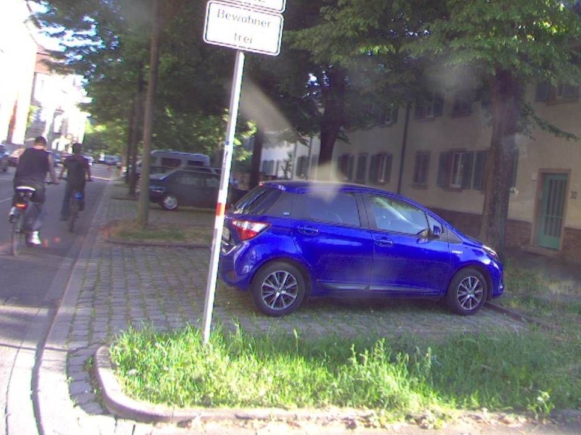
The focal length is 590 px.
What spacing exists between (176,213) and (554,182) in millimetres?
12846

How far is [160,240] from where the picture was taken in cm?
1275

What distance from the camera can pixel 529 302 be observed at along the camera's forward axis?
835 cm

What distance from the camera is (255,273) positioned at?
6.58m

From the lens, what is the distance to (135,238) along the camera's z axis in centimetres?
1270

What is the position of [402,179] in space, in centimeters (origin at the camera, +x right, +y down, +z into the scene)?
(503, -166, 2620)

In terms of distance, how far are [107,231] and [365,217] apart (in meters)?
9.01

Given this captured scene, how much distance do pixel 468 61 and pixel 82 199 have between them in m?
9.07

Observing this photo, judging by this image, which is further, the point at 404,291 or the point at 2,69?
the point at 2,69

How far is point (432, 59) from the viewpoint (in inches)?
328

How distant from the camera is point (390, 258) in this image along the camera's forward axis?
6970 mm

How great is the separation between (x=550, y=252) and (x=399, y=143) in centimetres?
1154

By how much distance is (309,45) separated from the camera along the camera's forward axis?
365 inches

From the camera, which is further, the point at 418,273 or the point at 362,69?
the point at 362,69

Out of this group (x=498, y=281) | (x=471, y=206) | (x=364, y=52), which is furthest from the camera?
(x=471, y=206)

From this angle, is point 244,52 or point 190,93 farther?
point 190,93

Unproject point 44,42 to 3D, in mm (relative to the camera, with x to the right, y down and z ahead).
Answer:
(-9104, -6394, 24025)

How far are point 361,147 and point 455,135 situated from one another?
9.53 metres

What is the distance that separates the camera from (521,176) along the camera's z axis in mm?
17937

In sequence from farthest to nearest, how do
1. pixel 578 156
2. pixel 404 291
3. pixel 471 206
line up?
pixel 471 206
pixel 578 156
pixel 404 291

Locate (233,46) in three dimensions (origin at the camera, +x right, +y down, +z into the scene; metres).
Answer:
(-0.44, -1.31, 4.79)

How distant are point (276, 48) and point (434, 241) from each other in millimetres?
3456

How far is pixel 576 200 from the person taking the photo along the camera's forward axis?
15452mm
